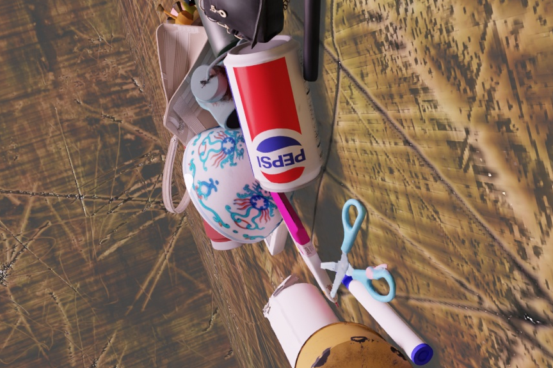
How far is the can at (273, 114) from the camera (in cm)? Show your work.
Edges: (259, 43), (293, 191)
Real span across the line of sight ~ 14.1 cm
Span in the image = sqrt((293 - 259)**2 + (191 - 43)**2) = 152 px
Focal length ~ 590 px
Distance from the camera = focal length * real span / span in the image = 590 * 14.1 / 152 = 54.7 cm
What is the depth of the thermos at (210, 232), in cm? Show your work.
Edges: (183, 173), (240, 246)
Real span across the line of sight ~ 16.3 cm
Span in the image = sqrt((240 - 183)**2 + (246 - 173)**2) = 93 px
Distance from the camera = focal length * real span / span in the image = 590 * 16.3 / 93 = 103.4 cm
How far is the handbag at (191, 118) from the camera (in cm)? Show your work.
Edges: (176, 23), (183, 211)
Real span across the line of sight ~ 22.9 cm
Span in the image = sqrt((183 - 176)**2 + (211 - 23)**2) = 188 px
Distance from the camera = focal length * real span / span in the image = 590 * 22.9 / 188 = 71.9 cm
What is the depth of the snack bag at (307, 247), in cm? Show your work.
Edges: (277, 193), (334, 302)
Real span across the line of sight ~ 13.6 cm
Span in the image = sqrt((334 - 277)**2 + (302 - 193)**2) = 123 px
Distance from the camera = focal length * real span / span in the image = 590 * 13.6 / 123 = 65.2 cm
